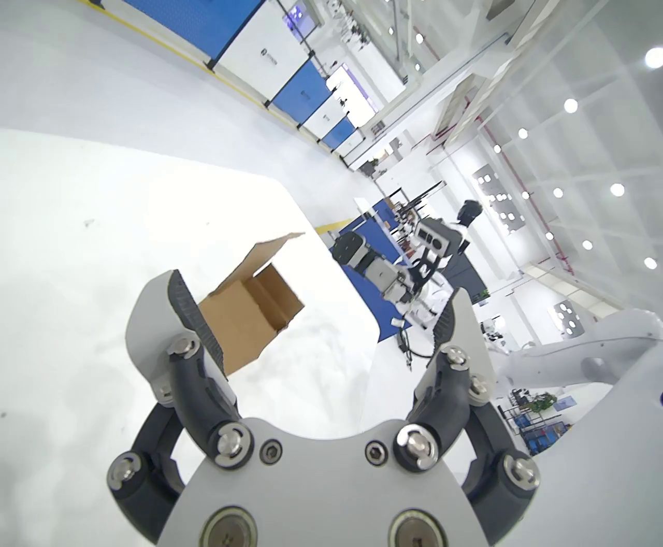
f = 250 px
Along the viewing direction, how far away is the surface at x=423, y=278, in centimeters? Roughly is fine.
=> 42 cm from the camera.
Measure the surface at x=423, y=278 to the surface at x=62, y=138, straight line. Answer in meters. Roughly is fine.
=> I'd say 0.55 m.
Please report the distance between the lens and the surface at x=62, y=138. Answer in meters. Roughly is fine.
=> The surface at x=62, y=138 sits about 0.28 m away.
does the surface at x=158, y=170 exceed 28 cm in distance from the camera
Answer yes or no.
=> yes
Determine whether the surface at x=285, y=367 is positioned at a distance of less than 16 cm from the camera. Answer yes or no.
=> no
